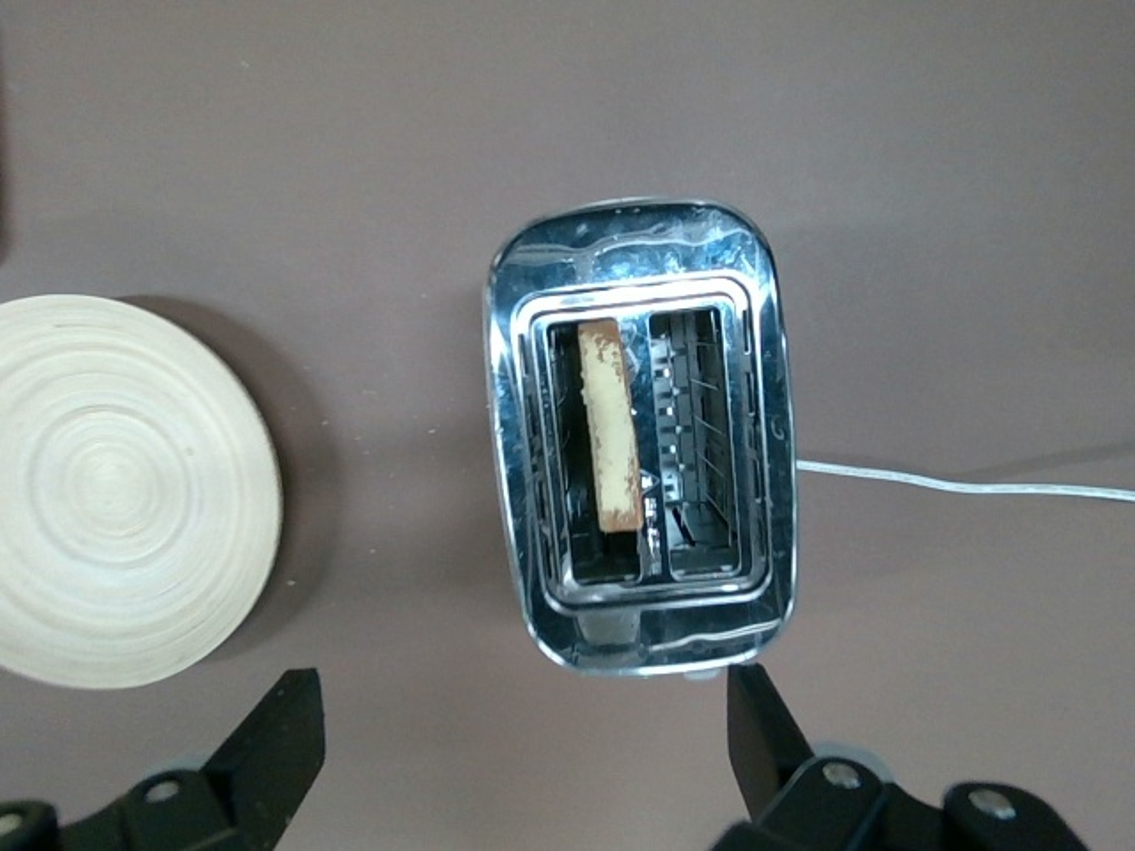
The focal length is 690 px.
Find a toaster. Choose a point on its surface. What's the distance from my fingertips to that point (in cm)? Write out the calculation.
Where the fingertips would meet: pixel (526, 678), depth ~ 16.4 cm
Toaster: pixel (642, 445), depth ~ 35.7 cm
Forward = object depth - fingertip depth = 35.7 - 16.4 = 19.3 cm
Right of the fingertips ~ 4.8 cm
Down from the fingertips ~ -5.1 cm
Total distance = sqrt(forward**2 + right**2 + down**2) = sqrt(19.3**2 + 4.8**2 + (-5.1)**2) = 20.5 cm
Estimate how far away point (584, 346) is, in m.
0.351
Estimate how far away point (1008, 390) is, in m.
0.523
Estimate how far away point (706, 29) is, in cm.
49.6
